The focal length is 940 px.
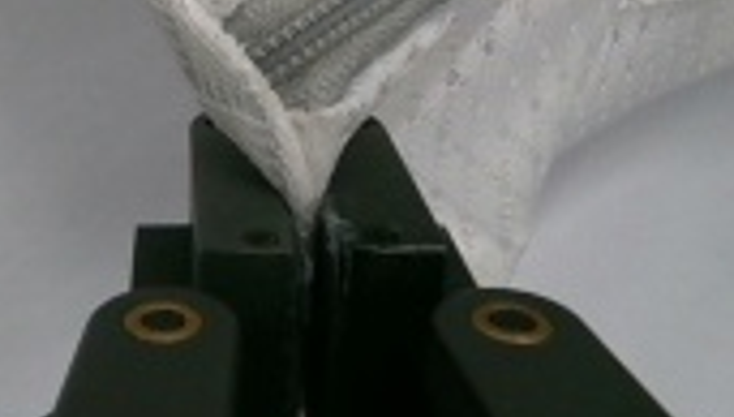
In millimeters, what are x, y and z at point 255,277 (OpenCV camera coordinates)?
(-10, 6, 81)

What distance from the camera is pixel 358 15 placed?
0.107 meters

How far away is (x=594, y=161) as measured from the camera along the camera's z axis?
225mm

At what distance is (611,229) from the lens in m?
0.222

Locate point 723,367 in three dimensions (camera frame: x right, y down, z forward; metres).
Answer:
(0.077, 0.035, 0.227)

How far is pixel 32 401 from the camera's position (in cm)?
14.4

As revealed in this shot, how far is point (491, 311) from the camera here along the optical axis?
79 mm

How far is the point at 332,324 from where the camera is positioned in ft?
0.273

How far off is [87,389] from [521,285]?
148mm

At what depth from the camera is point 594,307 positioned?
0.695 feet

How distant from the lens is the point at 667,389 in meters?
0.216

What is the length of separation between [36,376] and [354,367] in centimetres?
8.2

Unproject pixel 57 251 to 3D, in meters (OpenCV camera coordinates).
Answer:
(-0.053, 0.007, 0.153)

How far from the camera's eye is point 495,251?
0.189m
